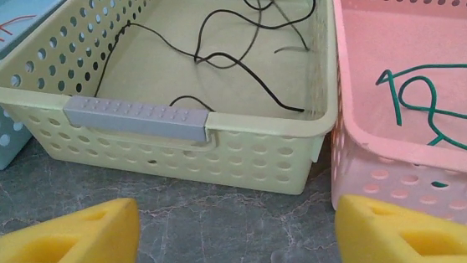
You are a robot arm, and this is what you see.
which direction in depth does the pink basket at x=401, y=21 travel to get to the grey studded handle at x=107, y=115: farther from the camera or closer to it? closer
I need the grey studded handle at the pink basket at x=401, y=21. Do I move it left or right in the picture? right
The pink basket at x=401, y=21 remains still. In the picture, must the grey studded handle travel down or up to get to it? up
